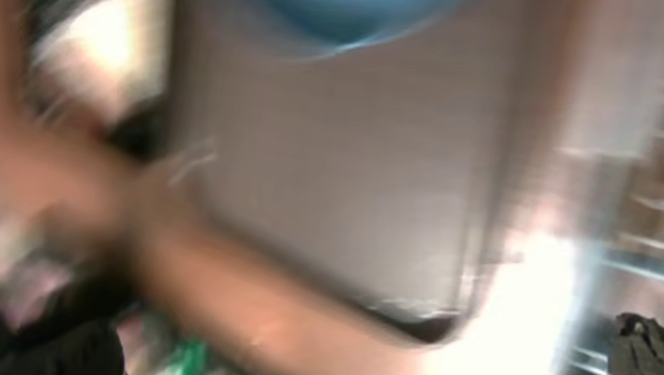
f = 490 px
Judging by depth only, is pixel (102, 252) nearer to the viewer than pixel (422, 6)? -> no
How far into the scene is pixel (335, 176), counting from the camera? Answer in a sentence. -> Pixel (335, 176) appears at a camera distance of 35.7 centimetres.
Camera-to-pixel (454, 328) range? Answer in a sentence. -> The distance from the camera to pixel (454, 328) is 31.7 centimetres.
40 centimetres — is pixel (619, 96) closer than that to the camera? -> yes
If I'm looking through this camera, how far away is pixel (378, 286)? Answer in a sentence. -> In camera coordinates, pixel (378, 286) has a depth of 35.0 centimetres.
Judging from the image, how far is pixel (378, 286) from pixel (619, 96)? Answer in a sentence. -> The distance separating pixel (378, 286) and pixel (619, 96) is roughly 19.6 centimetres.
how far is pixel (454, 328) from pixel (422, 6) in real life
Answer in a sentence. -> The estimated distance from pixel (454, 328) to pixel (422, 6) is 20.1 centimetres.
